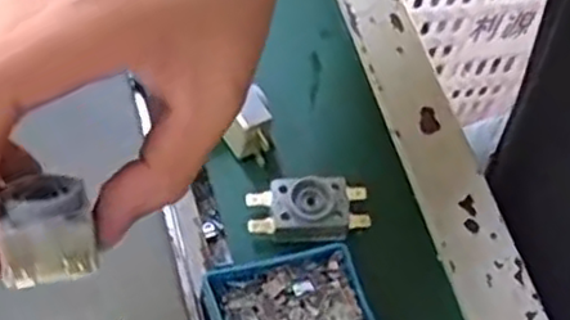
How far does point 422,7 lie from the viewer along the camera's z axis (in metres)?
0.739

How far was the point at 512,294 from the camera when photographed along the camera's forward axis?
38.9 cm

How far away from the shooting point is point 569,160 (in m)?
0.369

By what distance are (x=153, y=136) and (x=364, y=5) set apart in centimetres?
25.7

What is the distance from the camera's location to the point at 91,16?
0.211 m

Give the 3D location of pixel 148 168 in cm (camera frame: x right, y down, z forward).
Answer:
(-4.1, 0.3, 24.5)

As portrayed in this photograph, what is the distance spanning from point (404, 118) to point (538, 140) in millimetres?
75

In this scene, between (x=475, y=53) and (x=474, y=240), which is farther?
(x=475, y=53)

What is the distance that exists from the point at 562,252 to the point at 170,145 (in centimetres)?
22.2

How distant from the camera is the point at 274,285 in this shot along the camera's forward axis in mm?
369

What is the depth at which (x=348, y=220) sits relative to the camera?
39.1 centimetres

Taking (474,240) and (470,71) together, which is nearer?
(474,240)

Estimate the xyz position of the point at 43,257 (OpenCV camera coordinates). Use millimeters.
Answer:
(-69, 28, 231)

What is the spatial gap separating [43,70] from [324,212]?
0.207 m

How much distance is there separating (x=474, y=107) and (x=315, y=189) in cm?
55.4

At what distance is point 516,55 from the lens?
0.829 m

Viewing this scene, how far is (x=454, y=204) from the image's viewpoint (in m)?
0.412

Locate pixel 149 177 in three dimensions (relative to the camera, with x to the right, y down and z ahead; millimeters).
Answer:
(-41, 6, 246)

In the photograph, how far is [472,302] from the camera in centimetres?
38.7

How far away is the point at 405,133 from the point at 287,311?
0.414 feet
